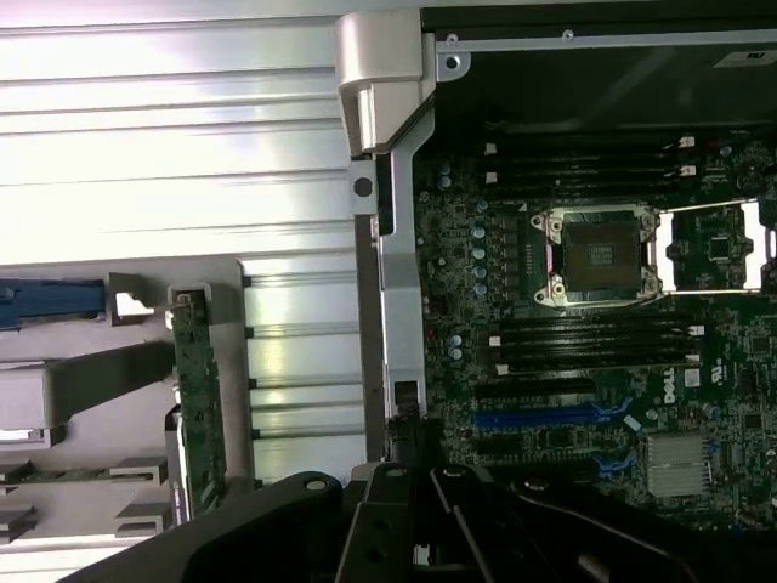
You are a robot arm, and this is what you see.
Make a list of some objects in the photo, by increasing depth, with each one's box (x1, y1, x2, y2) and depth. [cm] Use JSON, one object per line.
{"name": "blue plastic part", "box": [0, 279, 107, 330], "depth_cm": 24.9}
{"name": "green circuit board", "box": [172, 290, 226, 517], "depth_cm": 31.0}
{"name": "blue plastic part", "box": [594, 451, 636, 477], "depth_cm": 34.5}
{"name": "black RAM slot", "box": [486, 172, 677, 198], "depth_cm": 34.9}
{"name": "black RAM slot", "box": [498, 350, 696, 374], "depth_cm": 34.9}
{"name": "blue plastic part", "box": [473, 397, 633, 429], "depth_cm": 35.0}
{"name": "silver heatsink", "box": [647, 434, 710, 498], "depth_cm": 35.1}
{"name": "black RAM slot", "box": [473, 378, 596, 400], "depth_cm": 35.1}
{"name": "black RAM slot", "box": [480, 153, 680, 171], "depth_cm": 35.2}
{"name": "black RAM slot", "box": [487, 136, 682, 160], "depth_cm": 35.2}
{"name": "black RAM slot", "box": [487, 160, 680, 183], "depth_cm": 35.2}
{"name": "black RAM slot", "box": [484, 181, 679, 202], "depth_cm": 35.3}
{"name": "open computer chassis", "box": [336, 2, 777, 536], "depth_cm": 35.3}
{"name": "black RAM slot", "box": [499, 312, 692, 334], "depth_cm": 35.5}
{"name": "black RAM slot", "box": [499, 330, 688, 352], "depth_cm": 35.5}
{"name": "black RAM slot", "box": [500, 321, 690, 341], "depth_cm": 35.5}
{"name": "black RAM slot", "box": [492, 340, 699, 363], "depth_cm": 35.5}
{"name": "green circuit board", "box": [414, 131, 777, 531], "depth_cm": 35.5}
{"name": "black RAM slot", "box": [473, 434, 523, 455], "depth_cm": 35.7}

